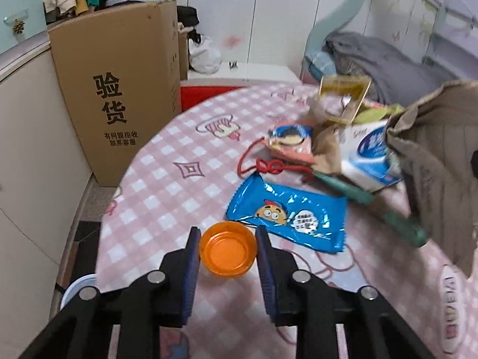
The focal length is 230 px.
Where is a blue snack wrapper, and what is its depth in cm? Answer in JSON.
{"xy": [286, 214], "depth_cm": 17.5}
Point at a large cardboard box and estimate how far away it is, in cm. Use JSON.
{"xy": [120, 83], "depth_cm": 70.8}
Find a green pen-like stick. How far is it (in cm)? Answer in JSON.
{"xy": [373, 206], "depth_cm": 18.3}
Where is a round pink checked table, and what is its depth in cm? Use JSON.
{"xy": [158, 195], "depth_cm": 19.3}
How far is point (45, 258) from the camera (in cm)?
60.6
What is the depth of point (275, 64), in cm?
137.1
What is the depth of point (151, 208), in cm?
18.2
